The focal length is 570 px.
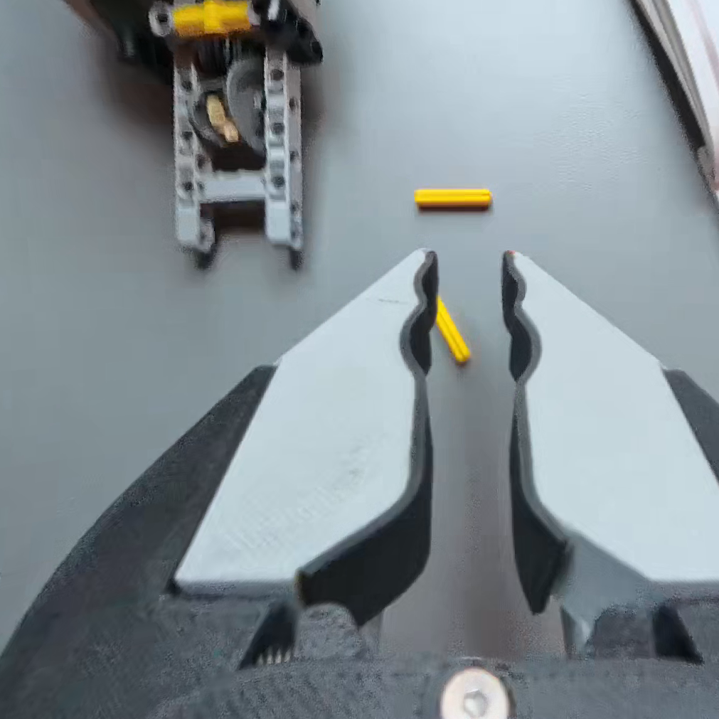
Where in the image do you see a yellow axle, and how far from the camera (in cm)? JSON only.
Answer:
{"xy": [452, 331], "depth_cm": 16.6}

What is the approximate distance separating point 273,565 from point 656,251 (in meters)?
0.131

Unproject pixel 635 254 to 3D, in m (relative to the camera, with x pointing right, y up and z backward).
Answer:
(0.079, 0.030, -0.149)

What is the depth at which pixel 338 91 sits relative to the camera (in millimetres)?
186

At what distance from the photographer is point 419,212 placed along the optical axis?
0.175 meters

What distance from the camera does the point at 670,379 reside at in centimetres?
8.6

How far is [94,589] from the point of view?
7.2 centimetres

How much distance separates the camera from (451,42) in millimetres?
171

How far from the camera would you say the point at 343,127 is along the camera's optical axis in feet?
0.608

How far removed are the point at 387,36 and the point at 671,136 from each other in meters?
0.096

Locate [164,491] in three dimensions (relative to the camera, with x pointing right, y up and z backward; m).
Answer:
(-0.023, -0.016, -0.082)

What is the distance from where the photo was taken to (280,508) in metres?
0.077

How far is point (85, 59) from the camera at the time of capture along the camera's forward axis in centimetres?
22.6
